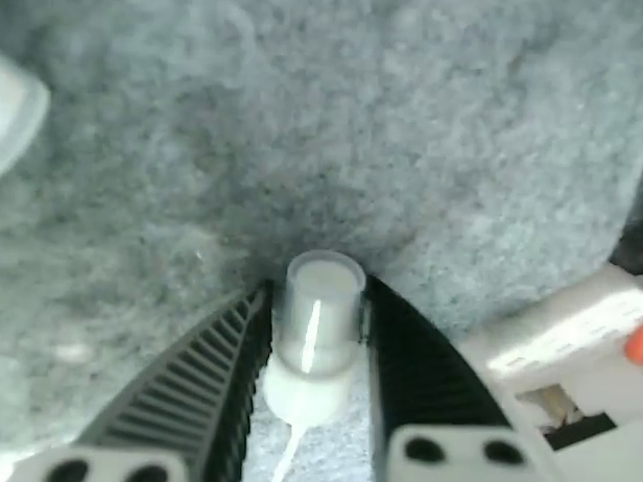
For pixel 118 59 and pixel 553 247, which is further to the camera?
pixel 553 247

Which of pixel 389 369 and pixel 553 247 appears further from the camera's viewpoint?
pixel 553 247

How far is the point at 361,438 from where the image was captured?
0.185m

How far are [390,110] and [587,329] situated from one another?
0.100 metres

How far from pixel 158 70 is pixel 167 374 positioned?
0.059m

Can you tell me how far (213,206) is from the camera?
4.20 inches

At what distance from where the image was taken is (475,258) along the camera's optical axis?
13.3 cm

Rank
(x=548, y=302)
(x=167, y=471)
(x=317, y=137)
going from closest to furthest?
1. (x=167, y=471)
2. (x=317, y=137)
3. (x=548, y=302)

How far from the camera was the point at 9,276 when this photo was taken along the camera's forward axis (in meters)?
0.102

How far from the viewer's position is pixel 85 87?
86 millimetres

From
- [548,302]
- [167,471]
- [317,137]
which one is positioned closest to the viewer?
[167,471]

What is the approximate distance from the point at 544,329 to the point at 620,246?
1.59 inches

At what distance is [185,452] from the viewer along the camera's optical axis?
7.9cm

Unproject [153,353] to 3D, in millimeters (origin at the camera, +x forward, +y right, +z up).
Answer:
(126, -45, -30)

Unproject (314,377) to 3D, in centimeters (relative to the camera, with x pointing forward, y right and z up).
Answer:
(12.1, -0.2, -3.5)

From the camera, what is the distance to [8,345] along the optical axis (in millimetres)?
111

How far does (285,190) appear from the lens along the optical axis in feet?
0.357

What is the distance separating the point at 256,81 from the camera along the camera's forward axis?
0.093 m

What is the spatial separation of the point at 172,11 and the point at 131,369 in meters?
0.091

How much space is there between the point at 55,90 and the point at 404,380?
0.279 ft

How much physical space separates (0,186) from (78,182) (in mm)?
14

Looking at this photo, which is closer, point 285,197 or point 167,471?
point 167,471

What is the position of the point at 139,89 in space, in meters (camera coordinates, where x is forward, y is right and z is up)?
(0.089, -0.034, 0.028)
